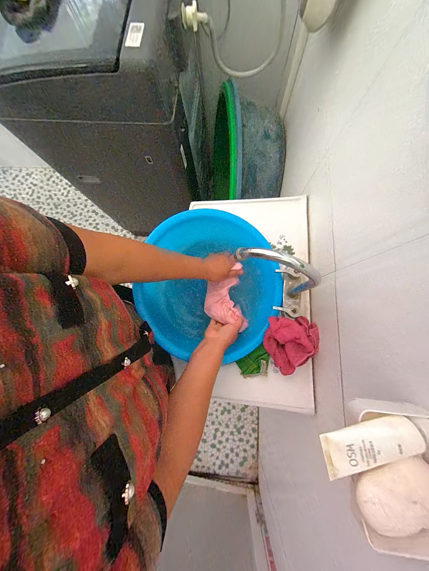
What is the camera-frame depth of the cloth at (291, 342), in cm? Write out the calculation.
Edges: (285, 316), (285, 375)
Real span across the view ≈ 14.2 cm
Span in the image = 375 − 316 = 59 px
Focal length ≈ 180 px
Depth = focal length × real span ÷ span in the image = 180 × 14.2 ÷ 59 = 43.3 cm
